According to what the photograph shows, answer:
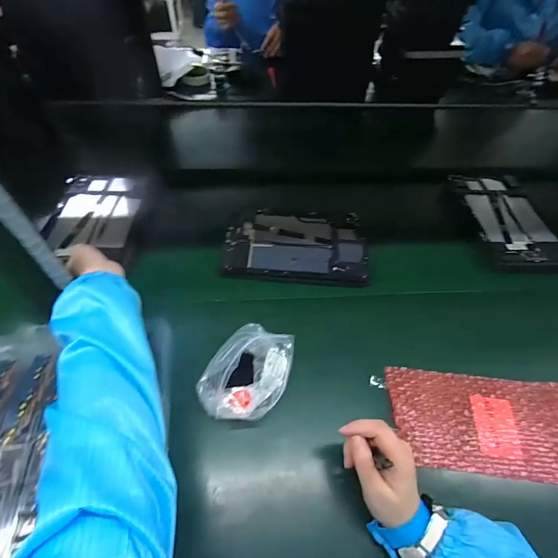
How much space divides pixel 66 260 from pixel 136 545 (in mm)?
362

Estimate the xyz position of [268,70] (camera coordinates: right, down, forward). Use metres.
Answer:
(-0.032, -0.655, 1.034)

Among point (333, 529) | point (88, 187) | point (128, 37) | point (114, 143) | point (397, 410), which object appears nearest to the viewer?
point (333, 529)

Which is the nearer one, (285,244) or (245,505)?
(245,505)

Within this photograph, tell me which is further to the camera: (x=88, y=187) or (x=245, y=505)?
(x=88, y=187)

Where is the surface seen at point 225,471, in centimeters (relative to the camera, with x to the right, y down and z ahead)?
(-6.1, 22.0, 37.6)

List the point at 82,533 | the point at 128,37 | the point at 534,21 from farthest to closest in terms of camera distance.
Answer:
the point at 534,21, the point at 128,37, the point at 82,533

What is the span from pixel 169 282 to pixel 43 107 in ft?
1.99

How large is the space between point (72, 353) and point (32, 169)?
2.414 ft

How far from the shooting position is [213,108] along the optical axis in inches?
36.33

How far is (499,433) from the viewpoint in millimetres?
407

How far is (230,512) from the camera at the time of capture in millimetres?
357

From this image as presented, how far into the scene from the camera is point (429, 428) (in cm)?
40.9

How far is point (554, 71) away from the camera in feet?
3.58

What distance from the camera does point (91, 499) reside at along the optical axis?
0.676ft

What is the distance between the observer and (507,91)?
987mm

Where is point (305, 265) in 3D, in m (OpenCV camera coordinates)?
(0.045, -0.022, 0.550)

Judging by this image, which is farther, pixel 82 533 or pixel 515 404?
pixel 515 404

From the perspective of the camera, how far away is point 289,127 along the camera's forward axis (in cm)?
92.4

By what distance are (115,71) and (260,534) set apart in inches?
38.79

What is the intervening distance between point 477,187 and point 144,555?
764 millimetres

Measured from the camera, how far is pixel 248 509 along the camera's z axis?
1.185 feet

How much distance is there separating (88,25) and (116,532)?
0.95m
